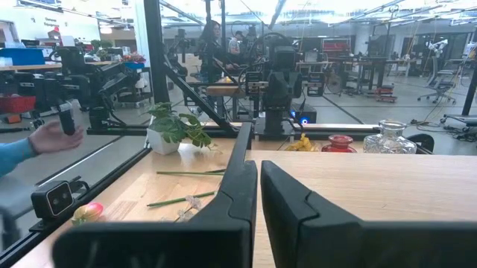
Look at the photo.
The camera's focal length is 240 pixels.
I need the approach-axis distance from the fingertips to the green stem at pixel column 159, row 204. In centimeters, please.
25.9
How far left or right of the fingertips is the green stem at pixel column 159, row 204 (centimeters)?
left 14.9
How far do you have to raise or lower the gripper, in its own frame, to point straight at the green stem at pixel column 159, row 204 (centimeters)?
down 21.5
